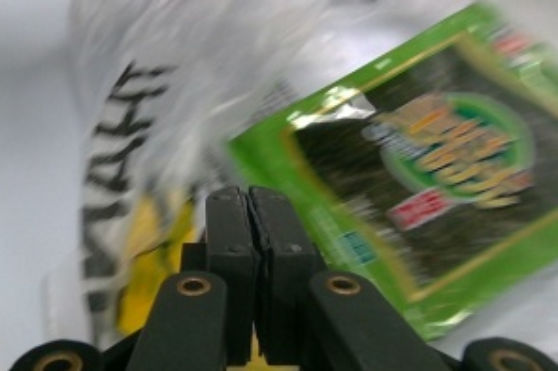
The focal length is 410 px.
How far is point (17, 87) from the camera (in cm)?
25.5
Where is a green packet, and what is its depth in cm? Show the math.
Pixel: (442, 162)
Edge pixels: (378, 59), (517, 281)
Span in the image = √((517 − 378)² + (281 − 59)²) = 262 px
Actual span ≈ 10.5 cm
Distance = focal length × actual span / span in the image = 410 × 10.5 / 262 = 16.4 cm
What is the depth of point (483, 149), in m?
0.157
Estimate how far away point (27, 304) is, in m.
0.183
